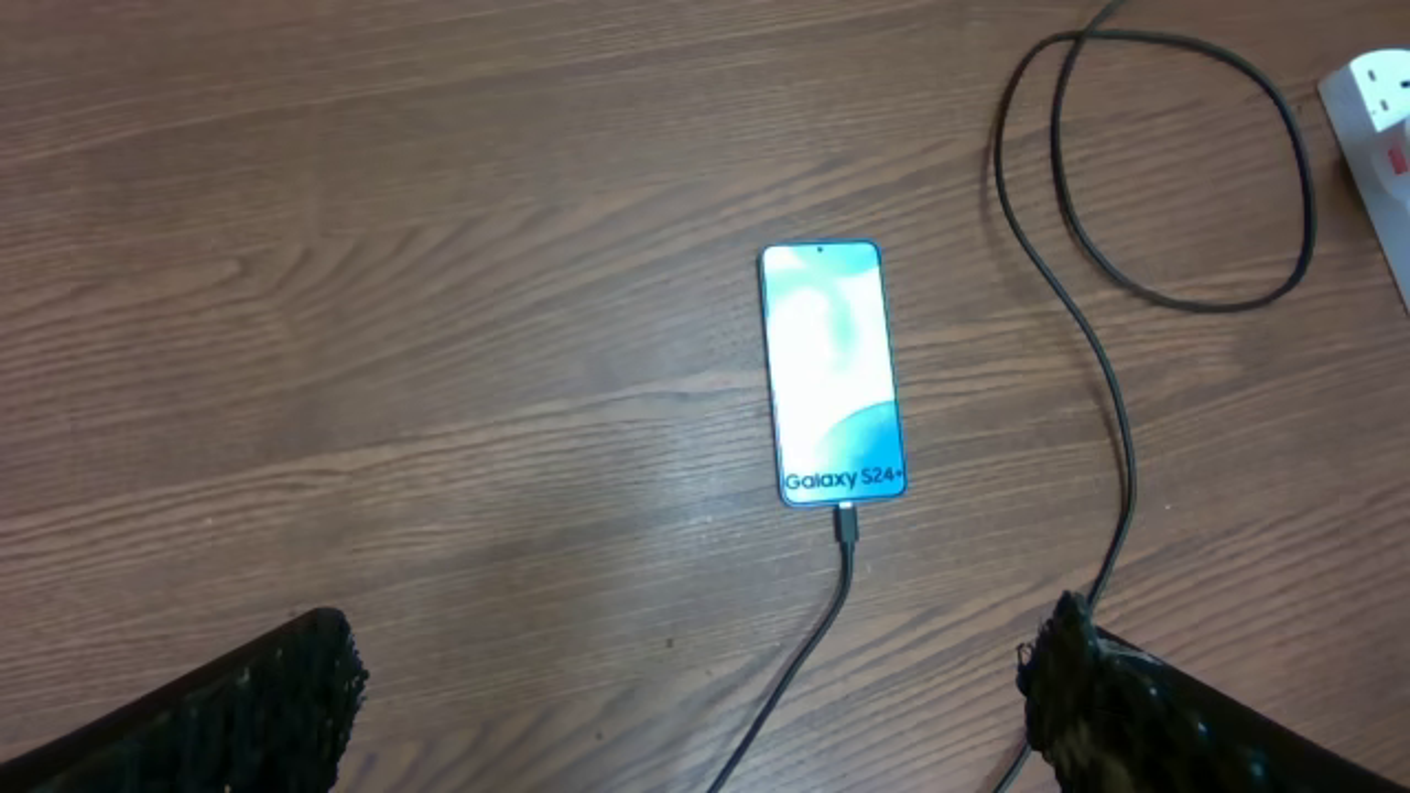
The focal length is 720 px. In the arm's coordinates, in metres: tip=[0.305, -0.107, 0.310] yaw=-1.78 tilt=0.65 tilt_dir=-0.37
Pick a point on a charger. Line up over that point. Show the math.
Charger: pixel (844, 558)
Going straight down, the gripper lands at: (638, 557)
Offset right in the picture ≈ 0.119 m
Offset up in the picture ≈ 0.000 m
Picture right, in the arm's axes = (cos(yaw), sin(yaw)) = (cos(-1.78), sin(-1.78)) = (-0.208, -0.978)
Picture up, in the arm's axes = (-sin(yaw), cos(yaw)) = (0.978, -0.208)
Move = offset right × picture right + offset up × picture up = 0.119 × (-0.208, -0.978) + 0.000 × (0.978, -0.208) = (-0.025, -0.116) m
New position = tip + move = (0.305, -0.107) + (-0.025, -0.116) = (0.280, -0.223) m
Distance to move = √((-0.025)² + (-0.116)²) = 0.119 m
Lined up already (within 0.02 m)? 0.119 ≥ 0.02, so no
